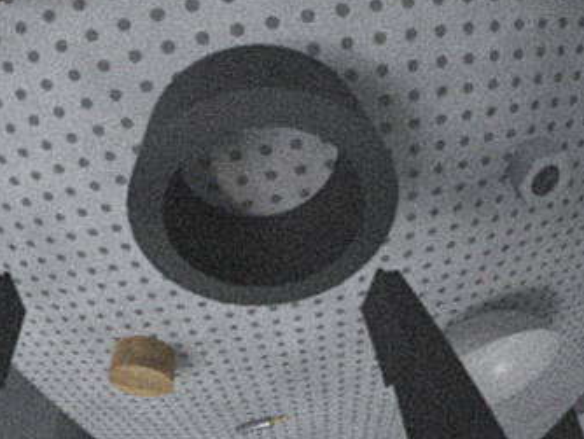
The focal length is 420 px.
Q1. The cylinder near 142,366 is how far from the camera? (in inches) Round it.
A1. 10 inches

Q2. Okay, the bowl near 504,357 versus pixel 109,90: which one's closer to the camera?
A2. pixel 109,90

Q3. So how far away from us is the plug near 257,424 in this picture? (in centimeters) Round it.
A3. 37 centimeters

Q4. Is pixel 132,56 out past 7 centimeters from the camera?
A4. yes

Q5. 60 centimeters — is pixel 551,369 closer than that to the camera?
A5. yes

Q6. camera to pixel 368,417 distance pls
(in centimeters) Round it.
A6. 40 centimeters

